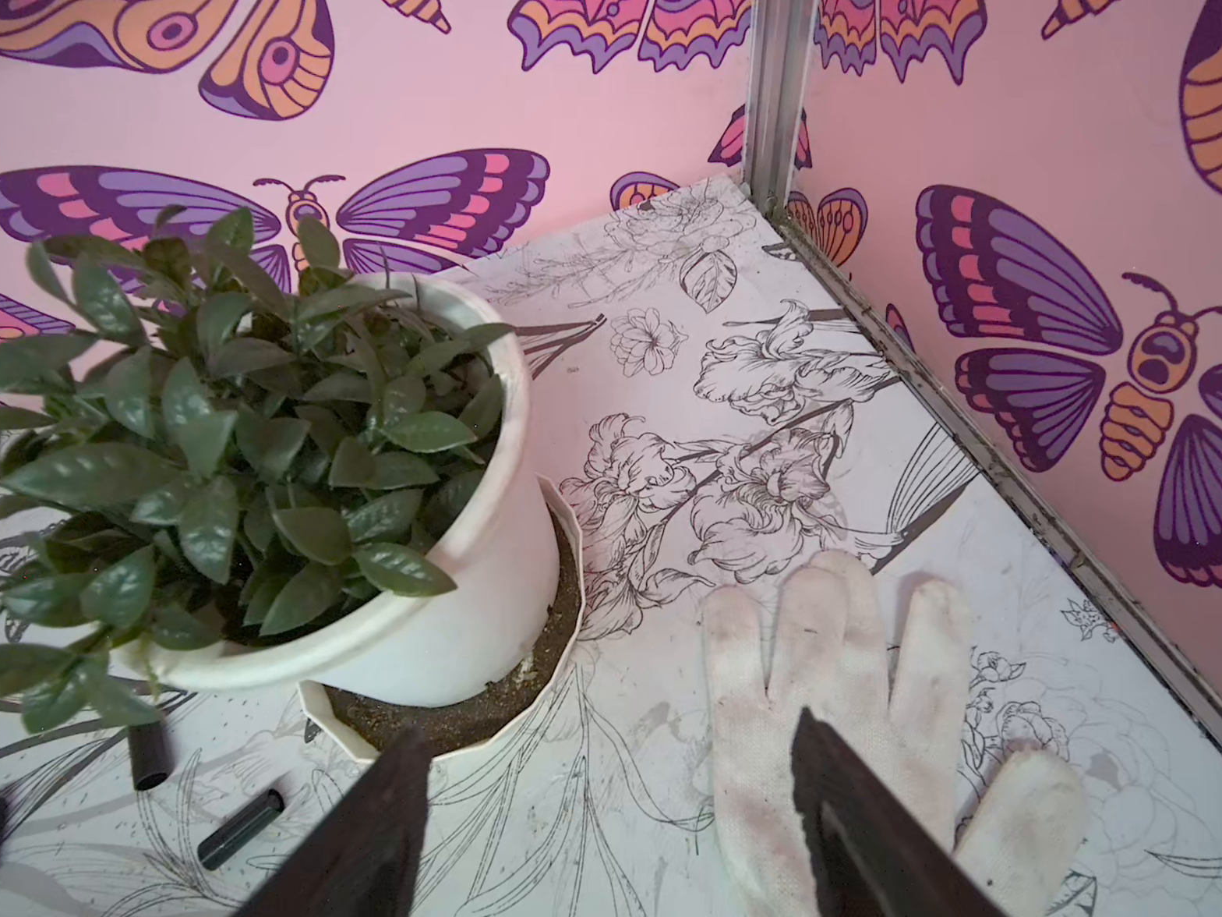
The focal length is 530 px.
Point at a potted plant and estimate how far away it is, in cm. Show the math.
Location: (278, 459)
Edge pixels: (193, 243), (221, 688)
Size in pixels = sqrt((221 - 193)**2 + (688 - 243)**2) = 446 px
Physical size ~ 12.3 cm
Depth = focal length * physical size / size in pixels = 530 * 12.3 / 446 = 14.6 cm
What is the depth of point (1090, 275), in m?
0.26
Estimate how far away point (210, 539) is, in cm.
12.9
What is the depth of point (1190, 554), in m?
0.26
